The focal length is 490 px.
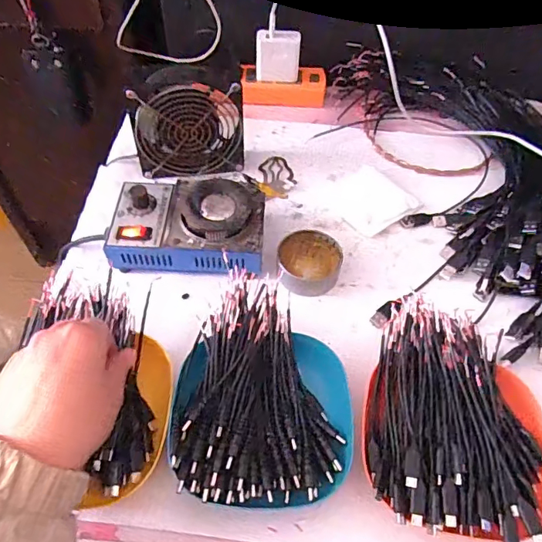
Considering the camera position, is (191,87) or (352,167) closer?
(191,87)

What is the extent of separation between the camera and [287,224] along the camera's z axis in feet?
1.76

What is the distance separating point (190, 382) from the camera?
384mm

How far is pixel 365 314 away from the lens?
18.47 inches

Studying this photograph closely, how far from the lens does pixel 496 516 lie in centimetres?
33.3

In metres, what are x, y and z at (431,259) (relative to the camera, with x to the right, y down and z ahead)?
(0.166, -0.012, 0.506)

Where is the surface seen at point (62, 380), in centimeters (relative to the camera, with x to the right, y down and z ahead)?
(-12.7, 6.6, 29.7)

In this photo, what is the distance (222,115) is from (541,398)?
0.42 m

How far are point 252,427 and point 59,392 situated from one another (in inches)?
5.37

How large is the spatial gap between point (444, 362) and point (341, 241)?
0.18 m

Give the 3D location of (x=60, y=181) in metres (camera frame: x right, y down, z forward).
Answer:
(-0.380, -0.161, 0.882)

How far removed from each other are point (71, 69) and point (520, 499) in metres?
0.72

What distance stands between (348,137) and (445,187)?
5.42 inches

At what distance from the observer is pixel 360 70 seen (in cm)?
65.3

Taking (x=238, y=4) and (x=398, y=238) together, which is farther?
(x=238, y=4)

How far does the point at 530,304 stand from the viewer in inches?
18.03

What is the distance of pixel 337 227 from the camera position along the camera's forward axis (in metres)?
0.53

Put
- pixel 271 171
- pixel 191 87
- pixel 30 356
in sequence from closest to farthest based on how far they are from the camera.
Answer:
pixel 30 356, pixel 191 87, pixel 271 171

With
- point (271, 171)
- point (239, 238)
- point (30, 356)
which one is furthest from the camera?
point (271, 171)

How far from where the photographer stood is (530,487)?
35.0cm

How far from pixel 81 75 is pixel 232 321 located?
0.49 m

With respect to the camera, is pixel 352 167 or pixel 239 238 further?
pixel 352 167

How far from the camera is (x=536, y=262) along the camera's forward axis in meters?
0.46
